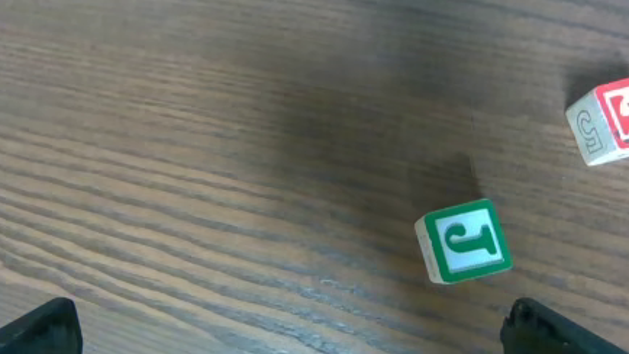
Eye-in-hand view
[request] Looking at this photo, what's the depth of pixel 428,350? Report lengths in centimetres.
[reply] 22.3 cm.
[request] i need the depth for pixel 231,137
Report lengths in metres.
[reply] 0.249 m.
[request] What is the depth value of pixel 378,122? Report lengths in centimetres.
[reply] 24.5 cm.
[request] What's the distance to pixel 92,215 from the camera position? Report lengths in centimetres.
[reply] 24.7 cm.
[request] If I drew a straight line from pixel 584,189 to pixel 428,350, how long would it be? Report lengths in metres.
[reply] 0.107 m.
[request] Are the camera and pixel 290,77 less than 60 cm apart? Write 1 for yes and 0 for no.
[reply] 1
